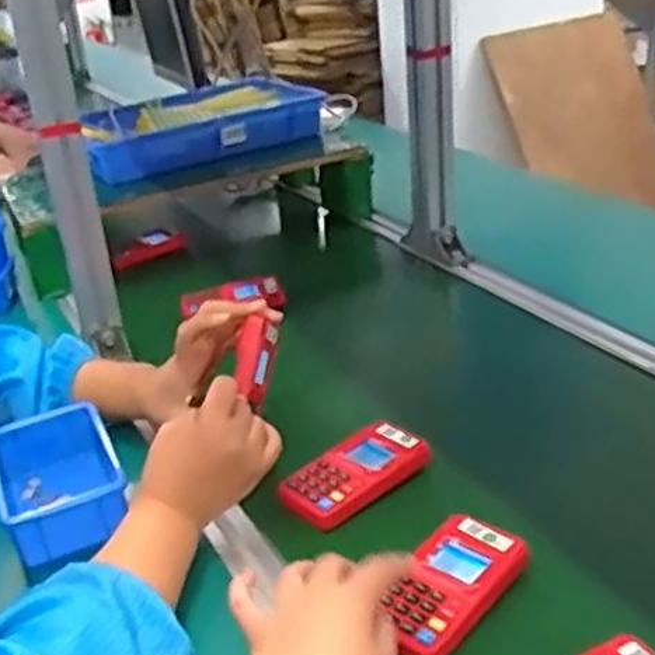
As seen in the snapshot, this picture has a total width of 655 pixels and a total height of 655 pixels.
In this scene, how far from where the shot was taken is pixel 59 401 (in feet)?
2.61

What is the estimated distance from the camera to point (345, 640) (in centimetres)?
49.1

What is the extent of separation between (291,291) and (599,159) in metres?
1.66

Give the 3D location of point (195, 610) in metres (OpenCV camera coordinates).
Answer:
(-0.090, 0.194, 0.600)

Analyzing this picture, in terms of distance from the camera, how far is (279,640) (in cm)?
49.7

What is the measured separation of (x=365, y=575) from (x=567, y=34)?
2268 mm

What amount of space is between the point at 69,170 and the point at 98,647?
51.4 centimetres

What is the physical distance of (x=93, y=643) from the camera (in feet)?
1.63

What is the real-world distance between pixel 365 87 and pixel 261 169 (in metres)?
1.42

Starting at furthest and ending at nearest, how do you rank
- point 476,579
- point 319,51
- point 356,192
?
point 319,51 > point 356,192 > point 476,579

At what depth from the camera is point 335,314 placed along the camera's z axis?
3.645 ft

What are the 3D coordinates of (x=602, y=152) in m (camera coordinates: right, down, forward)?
(0.778, -0.498, 2.562)

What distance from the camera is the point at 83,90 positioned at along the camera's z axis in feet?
8.07

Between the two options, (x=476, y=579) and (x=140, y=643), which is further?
(x=476, y=579)

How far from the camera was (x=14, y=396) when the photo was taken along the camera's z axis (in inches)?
31.34

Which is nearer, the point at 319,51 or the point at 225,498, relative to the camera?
the point at 225,498

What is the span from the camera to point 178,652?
1.748 feet

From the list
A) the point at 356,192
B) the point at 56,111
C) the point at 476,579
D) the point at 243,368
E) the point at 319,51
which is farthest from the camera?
the point at 319,51

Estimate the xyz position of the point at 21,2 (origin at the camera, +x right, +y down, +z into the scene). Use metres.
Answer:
(-0.277, -0.295, 0.785)

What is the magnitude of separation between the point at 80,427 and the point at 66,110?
0.32 meters

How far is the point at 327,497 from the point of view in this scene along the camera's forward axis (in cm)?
69.0

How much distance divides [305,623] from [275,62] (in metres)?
2.45
